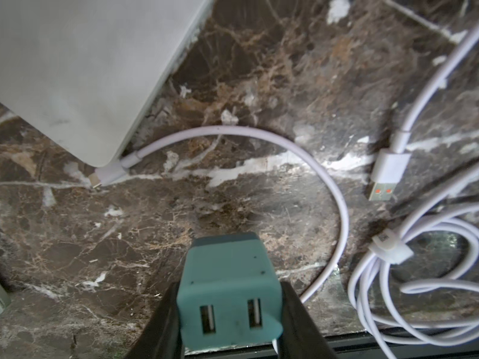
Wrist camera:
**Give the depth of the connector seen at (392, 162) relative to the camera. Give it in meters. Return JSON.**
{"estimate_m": 0.102}

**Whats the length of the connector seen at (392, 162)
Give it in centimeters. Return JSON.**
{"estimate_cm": 2.7}

